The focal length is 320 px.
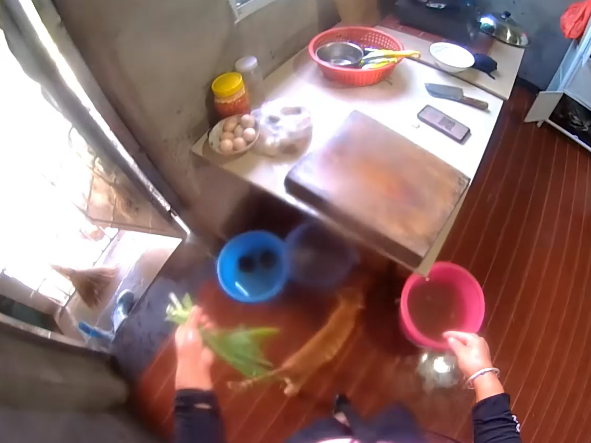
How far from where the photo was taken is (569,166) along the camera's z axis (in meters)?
1.573

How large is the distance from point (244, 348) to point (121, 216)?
1876mm

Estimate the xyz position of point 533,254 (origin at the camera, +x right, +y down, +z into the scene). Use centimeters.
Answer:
(126.2, 15.2, 134.8)

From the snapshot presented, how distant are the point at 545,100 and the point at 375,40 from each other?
4.362ft

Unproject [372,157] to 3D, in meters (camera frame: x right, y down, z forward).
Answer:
(0.196, -0.167, 0.799)

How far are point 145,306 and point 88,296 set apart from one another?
0.706 metres

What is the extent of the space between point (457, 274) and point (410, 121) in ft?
1.934

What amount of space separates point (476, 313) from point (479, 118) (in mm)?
700

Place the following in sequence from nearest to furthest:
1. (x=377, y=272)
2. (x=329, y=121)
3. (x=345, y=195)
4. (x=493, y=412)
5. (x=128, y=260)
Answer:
1. (x=493, y=412)
2. (x=345, y=195)
3. (x=329, y=121)
4. (x=377, y=272)
5. (x=128, y=260)

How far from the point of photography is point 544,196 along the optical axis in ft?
4.953

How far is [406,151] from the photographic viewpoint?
0.801 meters

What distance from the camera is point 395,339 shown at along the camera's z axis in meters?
1.225

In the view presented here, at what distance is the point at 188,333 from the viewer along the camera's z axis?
0.472m

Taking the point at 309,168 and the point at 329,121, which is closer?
the point at 309,168

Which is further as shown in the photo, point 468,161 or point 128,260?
point 128,260

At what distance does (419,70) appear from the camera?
3.376 feet

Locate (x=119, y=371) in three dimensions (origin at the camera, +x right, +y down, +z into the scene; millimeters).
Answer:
(-886, 698, 1267)

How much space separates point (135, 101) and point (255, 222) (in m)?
0.824

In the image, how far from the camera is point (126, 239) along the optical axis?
6.732 ft

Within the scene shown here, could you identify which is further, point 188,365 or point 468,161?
point 468,161

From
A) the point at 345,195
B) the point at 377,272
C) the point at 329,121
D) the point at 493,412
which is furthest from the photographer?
the point at 377,272

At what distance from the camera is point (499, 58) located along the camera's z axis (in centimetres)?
101.4

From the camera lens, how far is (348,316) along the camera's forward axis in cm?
108.3
